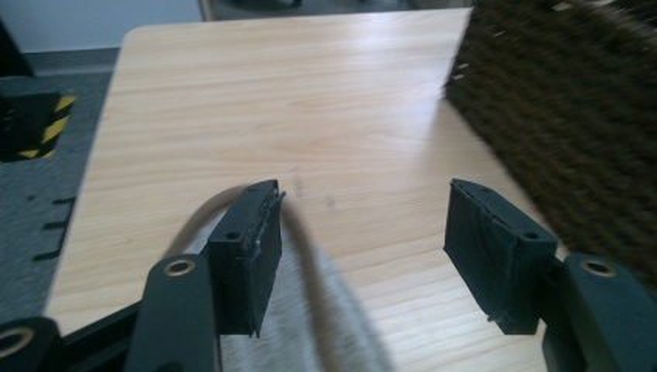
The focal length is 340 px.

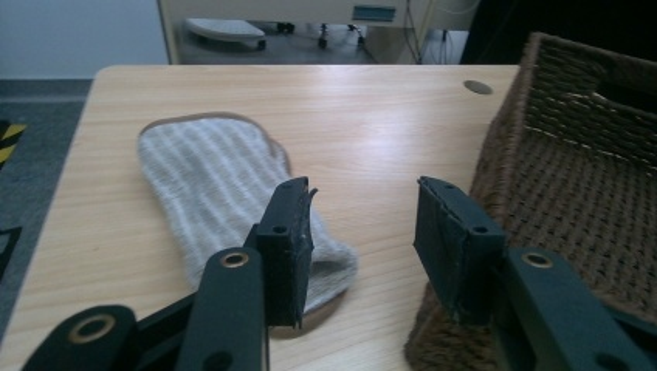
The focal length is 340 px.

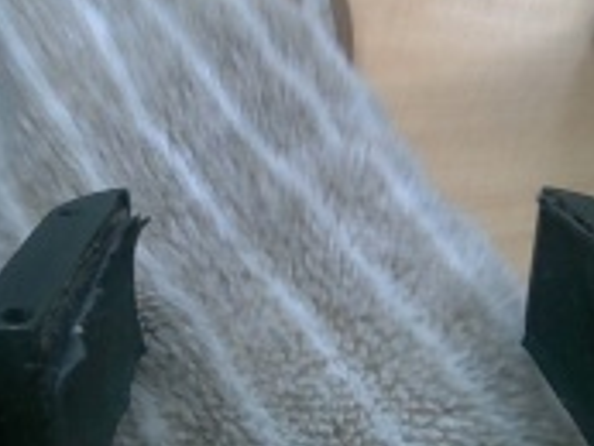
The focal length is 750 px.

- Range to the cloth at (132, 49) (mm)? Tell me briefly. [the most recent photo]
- Estimated at 130 millimetres.
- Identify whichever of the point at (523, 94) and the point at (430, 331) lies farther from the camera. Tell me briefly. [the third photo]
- Farther: the point at (523, 94)
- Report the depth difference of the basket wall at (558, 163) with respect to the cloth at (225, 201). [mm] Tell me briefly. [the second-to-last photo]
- The basket wall at (558, 163) sits 152 millimetres further back.
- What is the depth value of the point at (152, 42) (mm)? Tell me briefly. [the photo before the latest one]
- Maybe 1338 millimetres.
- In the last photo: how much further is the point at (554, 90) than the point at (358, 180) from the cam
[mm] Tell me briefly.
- Close to 73 millimetres.
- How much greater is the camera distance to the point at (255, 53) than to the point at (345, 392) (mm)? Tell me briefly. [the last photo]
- The point at (255, 53) is farther by 33 millimetres.
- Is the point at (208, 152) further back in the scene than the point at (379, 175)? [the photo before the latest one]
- no
